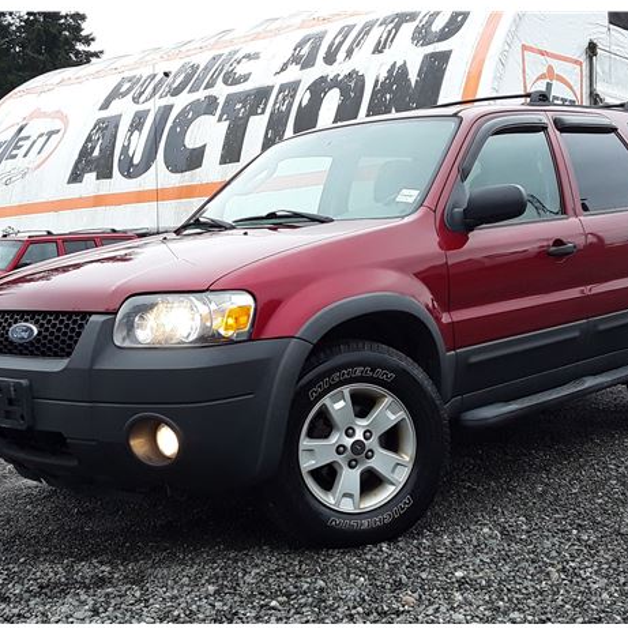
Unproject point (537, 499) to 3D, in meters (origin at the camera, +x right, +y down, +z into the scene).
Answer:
(1.02, 0.85, 3.89)

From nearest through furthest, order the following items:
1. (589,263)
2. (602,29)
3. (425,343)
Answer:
1. (425,343)
2. (589,263)
3. (602,29)

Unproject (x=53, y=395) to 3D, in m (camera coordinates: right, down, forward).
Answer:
(-0.93, 0.29, 3.10)

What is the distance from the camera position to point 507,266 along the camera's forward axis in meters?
3.95

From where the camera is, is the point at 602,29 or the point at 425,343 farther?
the point at 602,29

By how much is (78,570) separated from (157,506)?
29.3 inches

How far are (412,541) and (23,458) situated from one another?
1.53 metres

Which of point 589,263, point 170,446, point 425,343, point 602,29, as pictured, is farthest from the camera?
point 602,29

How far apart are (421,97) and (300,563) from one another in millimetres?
12050

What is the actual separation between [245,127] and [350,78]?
2634 mm

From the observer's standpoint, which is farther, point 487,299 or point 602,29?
point 602,29

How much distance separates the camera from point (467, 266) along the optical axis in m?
3.78

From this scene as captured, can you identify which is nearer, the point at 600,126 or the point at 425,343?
the point at 425,343

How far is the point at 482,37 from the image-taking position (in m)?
13.8

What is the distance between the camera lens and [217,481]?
9.97ft

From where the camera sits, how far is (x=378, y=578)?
120 inches

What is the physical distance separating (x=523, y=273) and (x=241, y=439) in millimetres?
1727

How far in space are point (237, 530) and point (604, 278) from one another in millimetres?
2337

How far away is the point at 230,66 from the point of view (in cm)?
1897

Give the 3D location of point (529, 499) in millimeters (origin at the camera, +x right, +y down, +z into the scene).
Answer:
(982, 845, 3891)

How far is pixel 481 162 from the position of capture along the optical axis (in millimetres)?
4092

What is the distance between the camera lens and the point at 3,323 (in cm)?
341

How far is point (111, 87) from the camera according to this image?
22.1 metres
